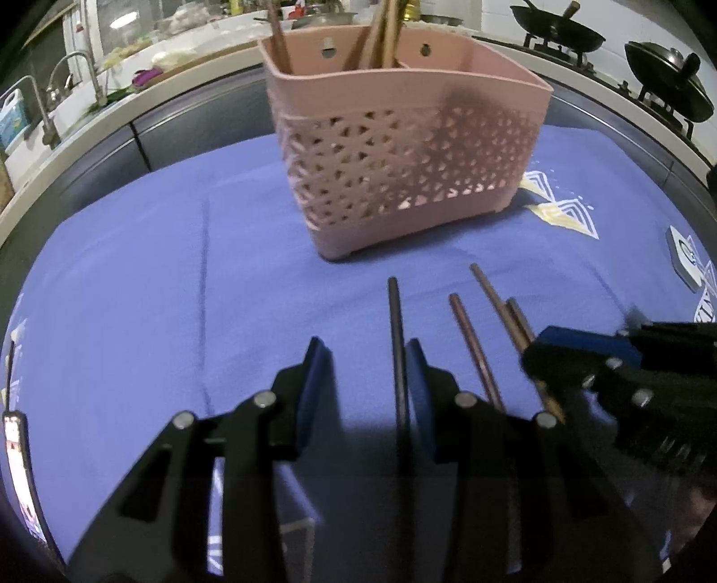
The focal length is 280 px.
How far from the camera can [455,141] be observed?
0.120 meters

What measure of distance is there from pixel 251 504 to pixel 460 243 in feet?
0.561

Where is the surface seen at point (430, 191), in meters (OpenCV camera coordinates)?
(0.037, -0.051, 0.143)

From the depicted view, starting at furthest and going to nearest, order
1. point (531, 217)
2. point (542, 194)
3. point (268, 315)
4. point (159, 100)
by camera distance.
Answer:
1. point (159, 100)
2. point (542, 194)
3. point (531, 217)
4. point (268, 315)

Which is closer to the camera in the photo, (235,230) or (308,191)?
(308,191)

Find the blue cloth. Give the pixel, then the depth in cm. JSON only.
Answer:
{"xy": [157, 277], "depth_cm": 15.8}

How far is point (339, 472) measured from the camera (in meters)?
0.096

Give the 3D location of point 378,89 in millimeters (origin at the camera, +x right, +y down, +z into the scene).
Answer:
(6, -74, 86)

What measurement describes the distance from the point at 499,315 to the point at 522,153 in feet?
0.352

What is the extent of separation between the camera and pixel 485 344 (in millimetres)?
130

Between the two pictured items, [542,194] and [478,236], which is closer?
[478,236]

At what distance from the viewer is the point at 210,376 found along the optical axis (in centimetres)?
12.0

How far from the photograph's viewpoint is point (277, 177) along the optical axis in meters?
0.219

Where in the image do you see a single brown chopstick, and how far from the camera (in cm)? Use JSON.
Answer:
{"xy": [472, 344], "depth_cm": 12.8}

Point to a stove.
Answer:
(657,109)

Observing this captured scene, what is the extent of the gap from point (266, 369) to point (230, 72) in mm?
565

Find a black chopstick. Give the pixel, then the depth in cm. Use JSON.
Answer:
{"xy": [395, 332], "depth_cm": 13.3}

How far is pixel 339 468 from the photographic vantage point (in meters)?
0.097

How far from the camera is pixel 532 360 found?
0.368ft

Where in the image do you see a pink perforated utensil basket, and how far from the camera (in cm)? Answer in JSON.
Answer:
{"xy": [403, 148], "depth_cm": 11.5}

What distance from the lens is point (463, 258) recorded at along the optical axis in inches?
6.41

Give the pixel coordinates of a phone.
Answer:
(18,471)

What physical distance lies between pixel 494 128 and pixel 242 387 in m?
0.186
